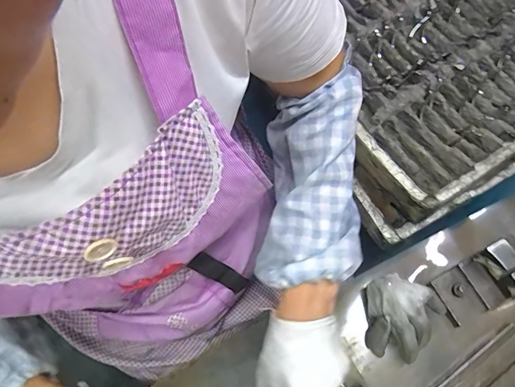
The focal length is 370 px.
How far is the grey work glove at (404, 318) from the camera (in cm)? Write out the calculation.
Opposite edges: (405, 279), (405, 363)
True size ≈ 10.0 cm
Size in pixels = 363 - 279 = 84 px
Distance = focal length · true size / size in pixels = 370 · 10.0 / 84 = 44.0 cm
